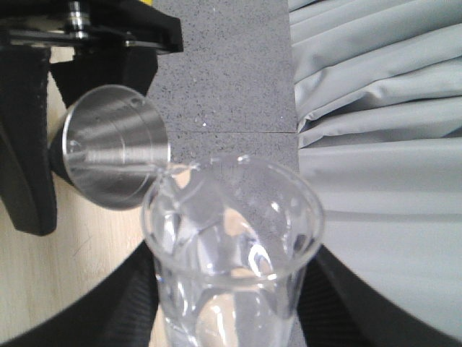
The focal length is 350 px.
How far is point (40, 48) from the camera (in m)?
0.108
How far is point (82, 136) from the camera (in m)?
0.124
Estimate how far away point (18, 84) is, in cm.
10.7
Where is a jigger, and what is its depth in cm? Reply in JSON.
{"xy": [111, 146], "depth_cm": 13.6}
